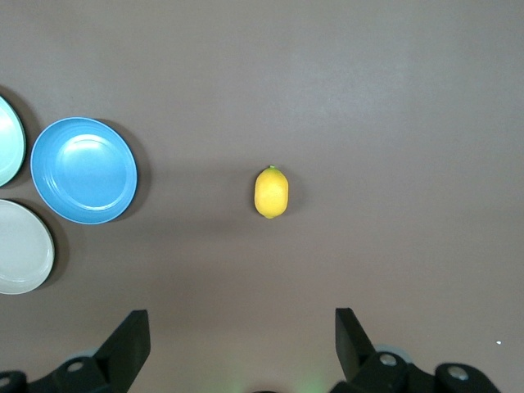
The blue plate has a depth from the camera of 59cm.
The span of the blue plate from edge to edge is 20cm.
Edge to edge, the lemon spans 6cm.
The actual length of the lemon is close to 9cm.
